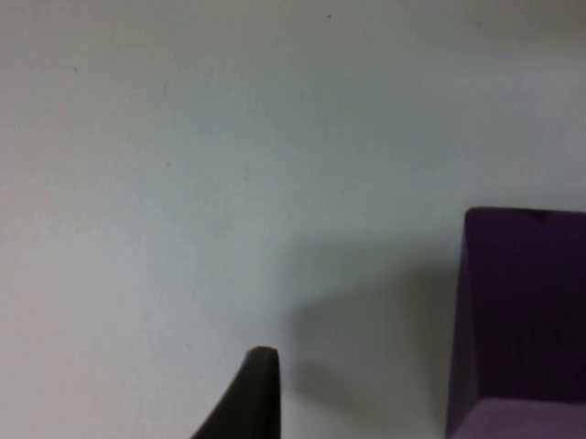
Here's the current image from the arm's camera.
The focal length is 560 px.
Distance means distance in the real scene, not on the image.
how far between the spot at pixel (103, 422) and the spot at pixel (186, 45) 94 mm
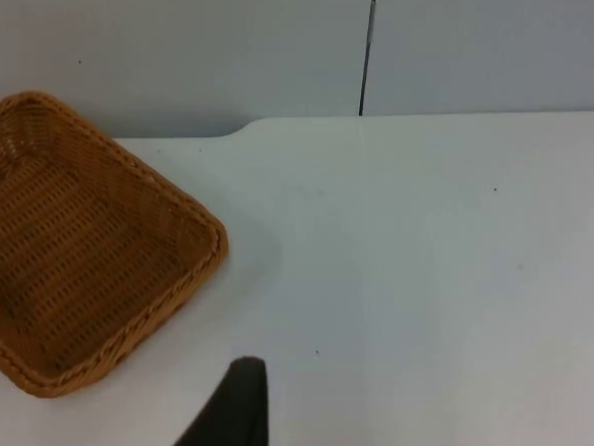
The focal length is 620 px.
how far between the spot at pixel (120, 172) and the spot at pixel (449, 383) 344 mm
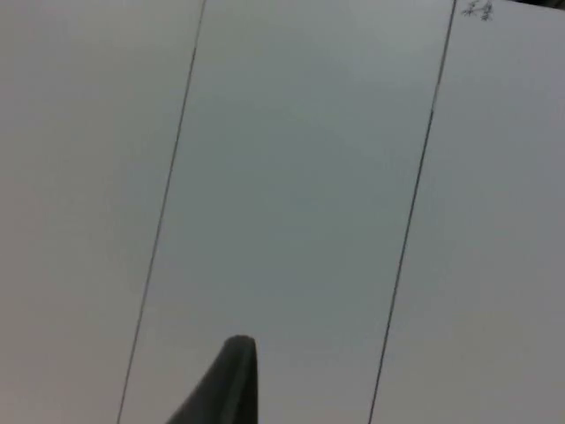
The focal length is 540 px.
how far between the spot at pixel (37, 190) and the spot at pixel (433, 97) 672 mm
